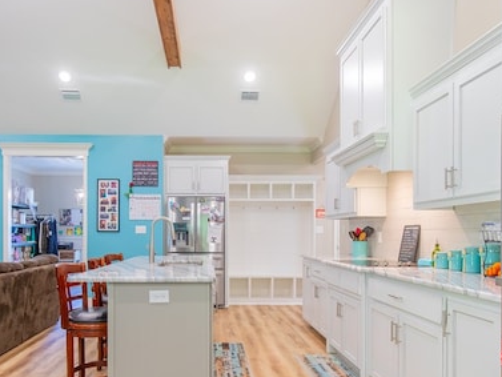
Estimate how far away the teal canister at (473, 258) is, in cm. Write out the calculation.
Endpoints: (472, 246), (472, 273)
Real size ≈ 16.8 cm
Size in pixels = 273 - 246 = 27 px
Focal length ≈ 390 px
Depth = focal length · real size / size in pixels = 390 · 16.8 / 27 = 242.7 cm
